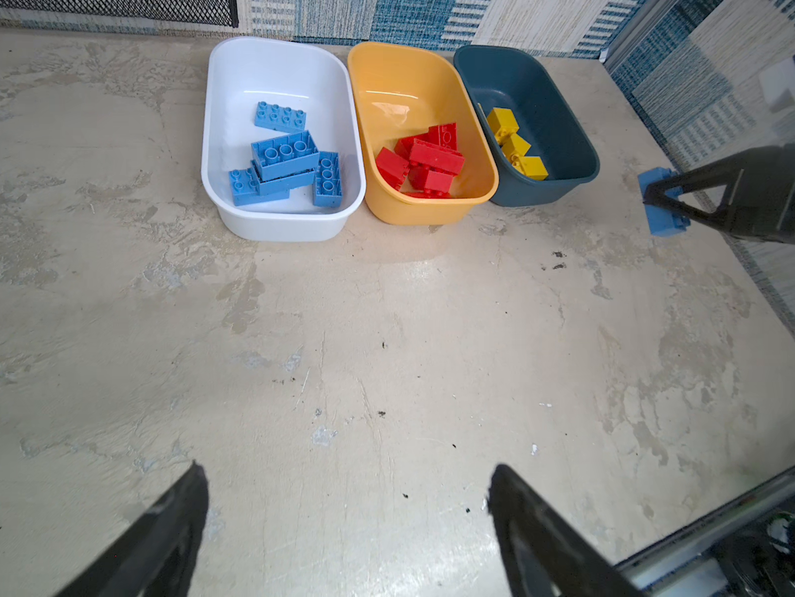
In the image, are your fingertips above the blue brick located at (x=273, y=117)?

no

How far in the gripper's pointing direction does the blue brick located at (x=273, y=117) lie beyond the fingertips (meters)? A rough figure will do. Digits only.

0.42

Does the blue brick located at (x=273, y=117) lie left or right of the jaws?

left

